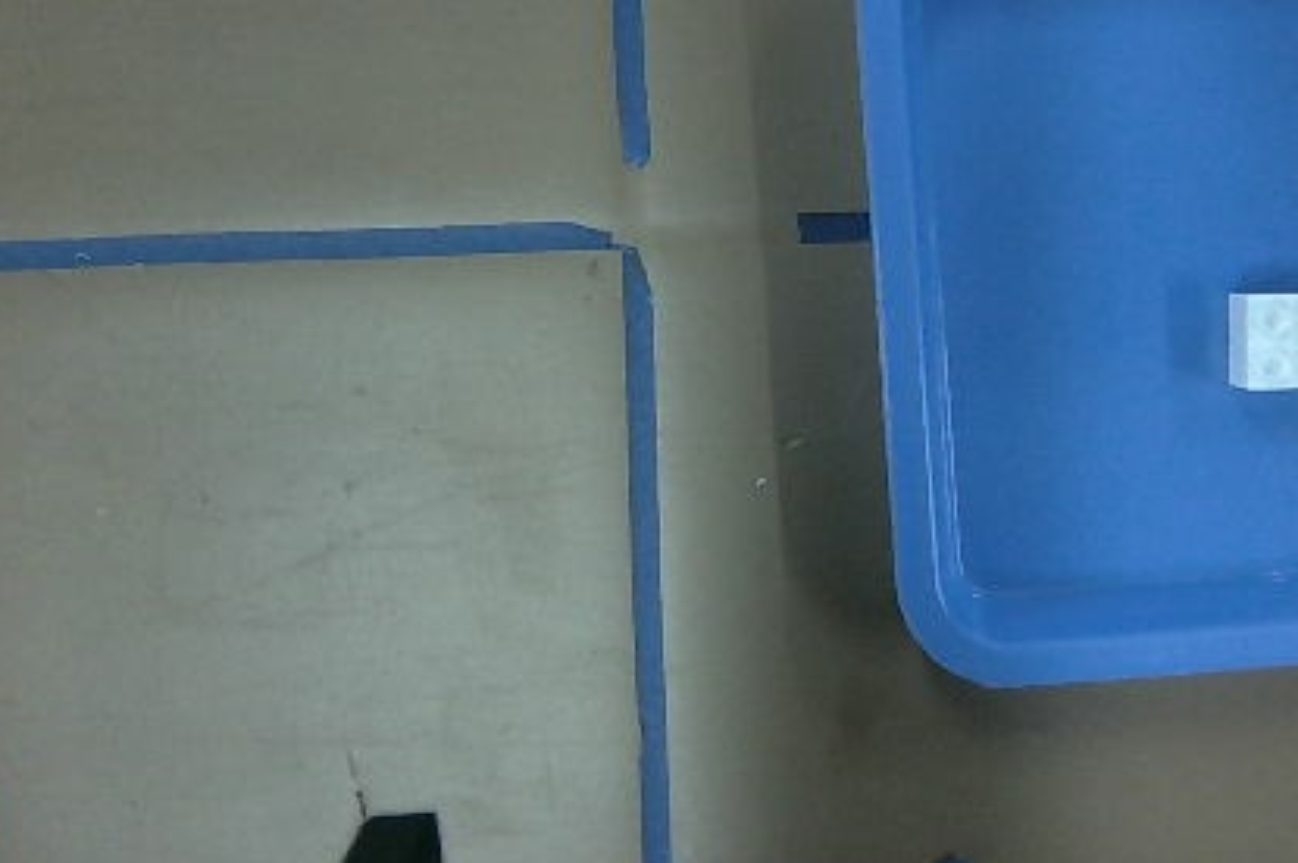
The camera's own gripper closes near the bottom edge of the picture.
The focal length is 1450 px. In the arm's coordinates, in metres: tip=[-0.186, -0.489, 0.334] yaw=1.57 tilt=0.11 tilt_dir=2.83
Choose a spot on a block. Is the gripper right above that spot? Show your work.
Block: at (1283, 339)
Going straight down, the gripper lands at: (791, 466)
Offset right in the image ~ 0.165 m
Offset up in the image ~ 0.042 m
Image right, in the arm's axes = (cos(yaw), sin(yaw)) = (cos(1.57), sin(1.57)) = (0.001, 1.000)
Image up, in the arm's axes = (-sin(yaw), cos(yaw)) = (-1.000, 0.001)
Move = offset right * image right + offset up * image up = 0.165 * (0.001, 1.000) + 0.042 * (-1.000, 0.001) = (-0.042, 0.165) m
New position = tip + move = (-0.186, -0.489) + (-0.042, 0.165) = (-0.228, -0.324) m
Distance to move = sqrt((-0.042)**2 + 0.165**2) = 0.170 m
Lined up (within 0.02 m)? 0.170 >= 0.02, so no
